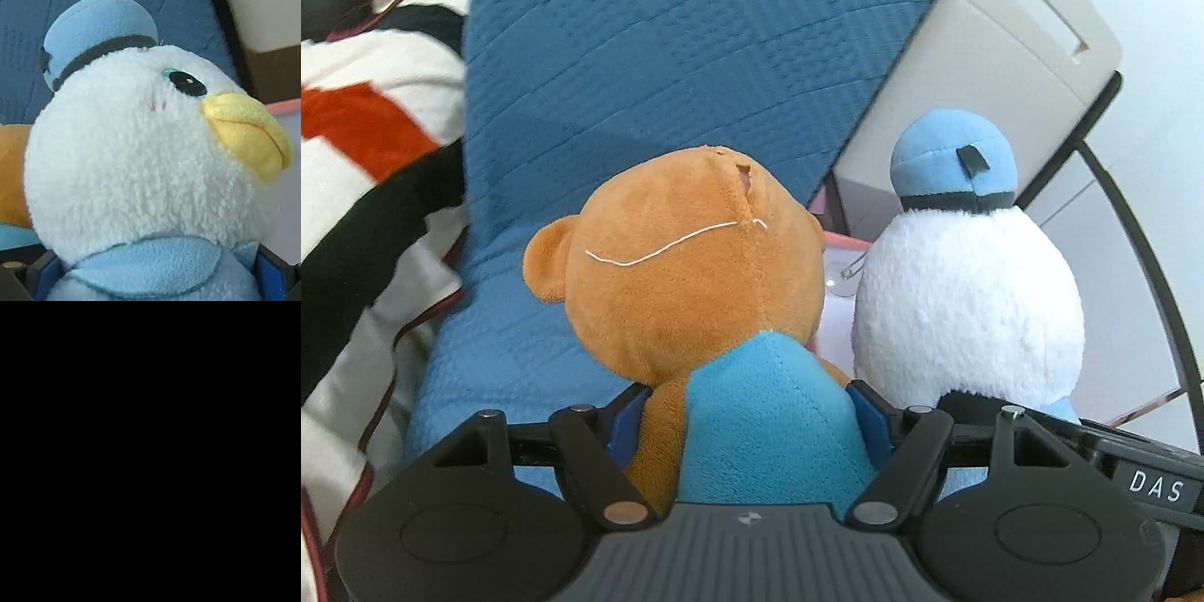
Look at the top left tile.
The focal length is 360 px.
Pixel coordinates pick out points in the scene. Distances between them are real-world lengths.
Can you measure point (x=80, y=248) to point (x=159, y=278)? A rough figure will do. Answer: Point (x=80, y=248) and point (x=159, y=278) are 1 inch apart.
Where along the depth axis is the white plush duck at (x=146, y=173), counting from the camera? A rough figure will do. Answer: The depth of the white plush duck at (x=146, y=173) is 4 inches.
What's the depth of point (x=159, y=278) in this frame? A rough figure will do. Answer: From where the picture was taken, point (x=159, y=278) is about 4 inches away.
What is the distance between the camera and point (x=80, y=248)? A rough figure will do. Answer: As far as I can tell, point (x=80, y=248) is 4 inches from the camera.
